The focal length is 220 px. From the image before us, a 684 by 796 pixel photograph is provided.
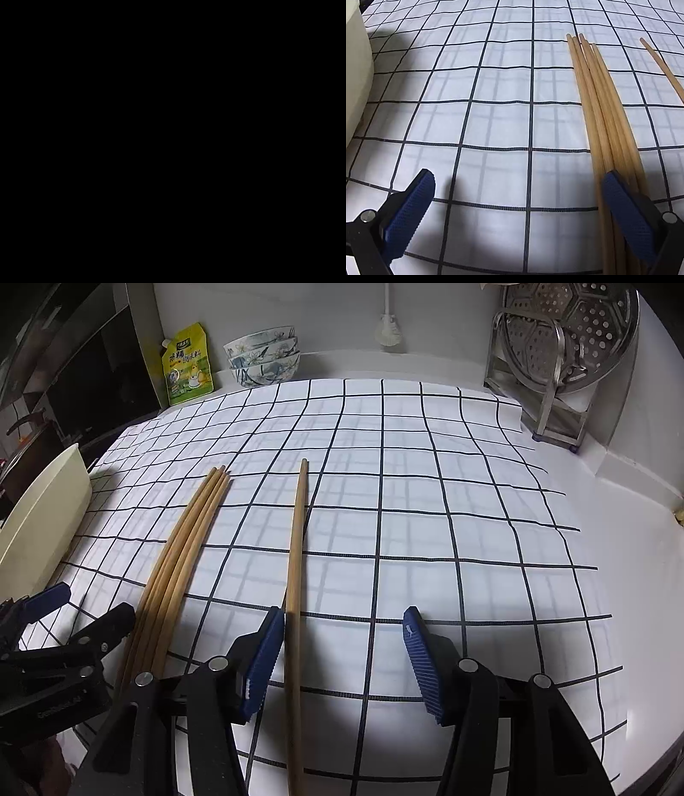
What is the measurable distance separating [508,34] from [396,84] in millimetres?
124

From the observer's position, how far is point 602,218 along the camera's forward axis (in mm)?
113

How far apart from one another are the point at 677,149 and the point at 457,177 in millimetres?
157

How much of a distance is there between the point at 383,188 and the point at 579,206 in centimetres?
13.0

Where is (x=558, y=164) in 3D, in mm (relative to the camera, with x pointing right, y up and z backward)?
(27, -17, -133)

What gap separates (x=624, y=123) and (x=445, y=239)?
13.9 centimetres

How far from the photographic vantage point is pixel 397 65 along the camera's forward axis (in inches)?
7.73

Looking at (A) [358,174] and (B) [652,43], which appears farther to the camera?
(B) [652,43]

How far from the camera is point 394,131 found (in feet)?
0.505

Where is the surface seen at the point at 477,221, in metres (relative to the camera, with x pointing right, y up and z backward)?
(-0.022, -0.049, -0.118)

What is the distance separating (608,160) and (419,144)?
129 millimetres

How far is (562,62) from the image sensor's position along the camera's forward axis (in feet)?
0.584

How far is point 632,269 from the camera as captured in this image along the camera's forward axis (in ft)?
0.306

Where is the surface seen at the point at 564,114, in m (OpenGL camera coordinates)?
(0.035, 0.016, -0.151)

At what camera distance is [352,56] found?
0.125m

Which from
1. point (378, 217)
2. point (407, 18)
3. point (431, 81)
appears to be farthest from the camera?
point (407, 18)

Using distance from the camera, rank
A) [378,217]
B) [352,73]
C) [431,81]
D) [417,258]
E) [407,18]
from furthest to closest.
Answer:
[407,18]
[431,81]
[352,73]
[417,258]
[378,217]

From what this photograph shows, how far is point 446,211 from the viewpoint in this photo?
0.121 metres

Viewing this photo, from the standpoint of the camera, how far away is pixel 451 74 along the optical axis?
0.594ft

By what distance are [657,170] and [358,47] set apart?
248 mm

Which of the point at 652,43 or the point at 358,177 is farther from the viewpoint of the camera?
the point at 652,43

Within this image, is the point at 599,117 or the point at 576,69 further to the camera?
the point at 576,69

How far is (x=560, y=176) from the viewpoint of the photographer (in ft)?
0.424
